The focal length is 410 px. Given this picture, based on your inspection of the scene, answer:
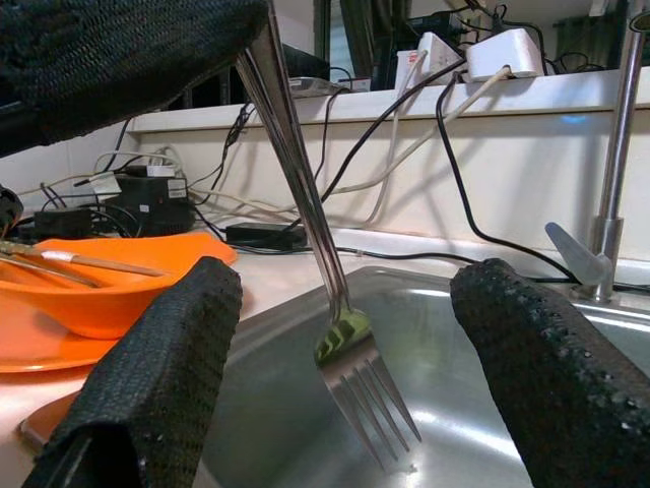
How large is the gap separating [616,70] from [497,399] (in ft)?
1.506

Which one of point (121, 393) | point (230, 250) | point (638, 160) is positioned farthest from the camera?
point (638, 160)

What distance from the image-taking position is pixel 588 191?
0.458 metres

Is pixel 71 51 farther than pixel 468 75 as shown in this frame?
No

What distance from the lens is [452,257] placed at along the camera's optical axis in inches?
21.27

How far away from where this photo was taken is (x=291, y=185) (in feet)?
0.426

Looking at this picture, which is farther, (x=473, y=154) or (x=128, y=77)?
(x=473, y=154)

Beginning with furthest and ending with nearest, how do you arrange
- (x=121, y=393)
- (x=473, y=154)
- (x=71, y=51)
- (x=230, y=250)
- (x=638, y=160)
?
(x=473, y=154), (x=638, y=160), (x=230, y=250), (x=71, y=51), (x=121, y=393)

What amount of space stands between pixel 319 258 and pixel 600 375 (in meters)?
0.096

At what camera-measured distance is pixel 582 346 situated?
6.5 cm

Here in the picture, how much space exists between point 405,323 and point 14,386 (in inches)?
14.04

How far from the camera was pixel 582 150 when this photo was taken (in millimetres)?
457

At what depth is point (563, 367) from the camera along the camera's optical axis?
65mm

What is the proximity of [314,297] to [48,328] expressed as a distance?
241 millimetres

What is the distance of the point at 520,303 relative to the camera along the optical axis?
7.8 centimetres

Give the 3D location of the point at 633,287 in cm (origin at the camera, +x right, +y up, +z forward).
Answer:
(33.0, -5.4, 43.2)

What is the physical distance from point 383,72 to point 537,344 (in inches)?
23.78

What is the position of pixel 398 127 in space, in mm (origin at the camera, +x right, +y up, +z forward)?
(101, 151, 560)

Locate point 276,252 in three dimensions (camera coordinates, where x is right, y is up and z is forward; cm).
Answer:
(-7.4, -2.3, 61.8)

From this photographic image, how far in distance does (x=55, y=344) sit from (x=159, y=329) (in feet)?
0.999

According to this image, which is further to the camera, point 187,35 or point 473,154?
point 473,154

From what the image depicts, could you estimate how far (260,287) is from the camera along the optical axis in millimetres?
469

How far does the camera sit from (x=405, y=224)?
1.938ft
